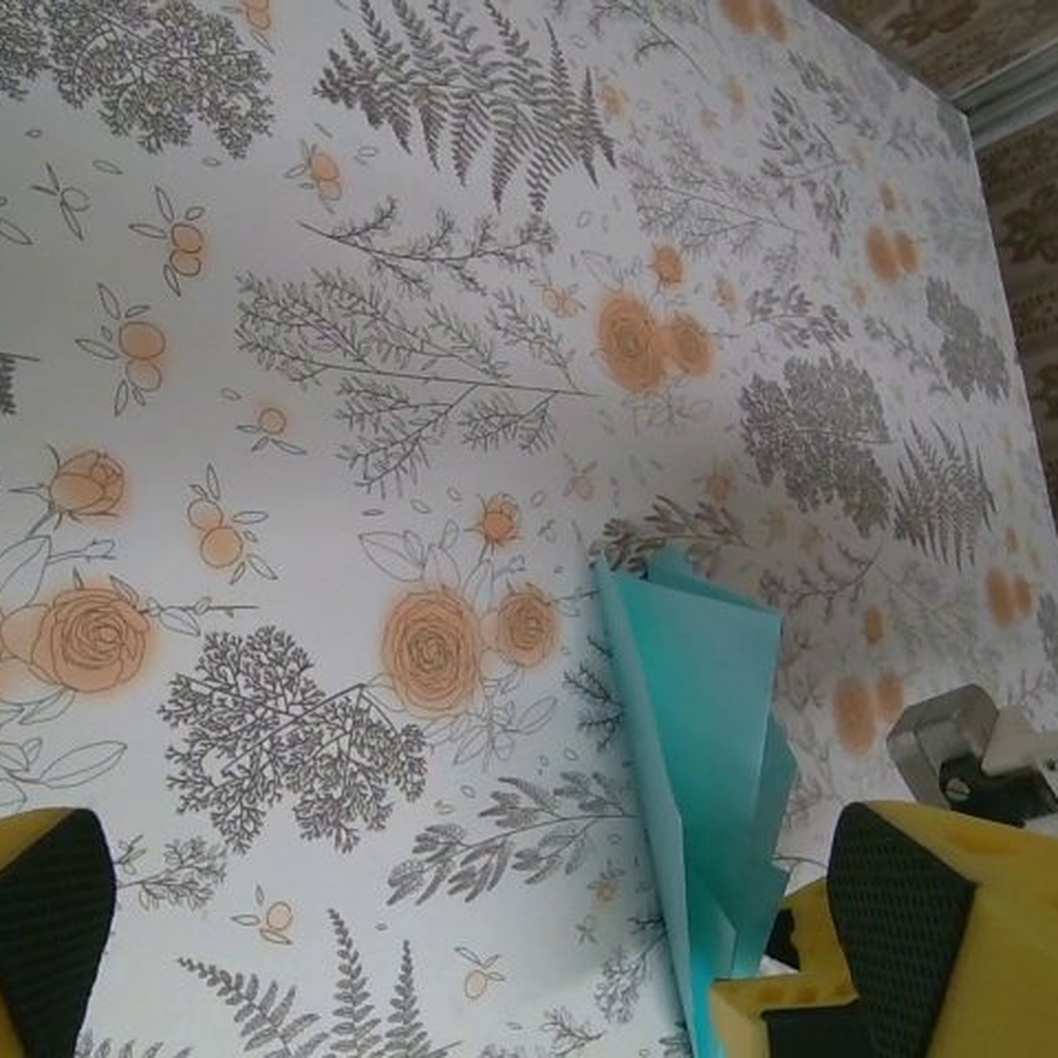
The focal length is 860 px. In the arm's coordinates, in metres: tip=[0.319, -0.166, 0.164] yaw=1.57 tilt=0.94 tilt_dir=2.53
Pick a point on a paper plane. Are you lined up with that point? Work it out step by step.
Paper plane: pixel (699, 750)
Going straight down, the gripper lands at: (87, 807)
Gap right in the image ≈ 0.206 m
Gap up in the image ≈ 0.015 m
Image right, in the arm's axes = (cos(yaw), sin(yaw)) = (cos(1.57), sin(1.57)) = (0.001, 1.000)
Image up, in the arm's axes = (-sin(yaw), cos(yaw)) = (-1.000, 0.001)
Move = gap right × image right + gap up × image up = 0.206 × (0.001, 1.000) + 0.015 × (-1.000, 0.001) = (-0.015, 0.206) m
Goal = tip + move = (0.319, -0.166) + (-0.015, 0.206) = (0.304, 0.040) m
Distance to move = √((-0.015)² + 0.206²) = 0.207 m
Lined up (within 0.02 m)? 0.207 ≥ 0.02, so no
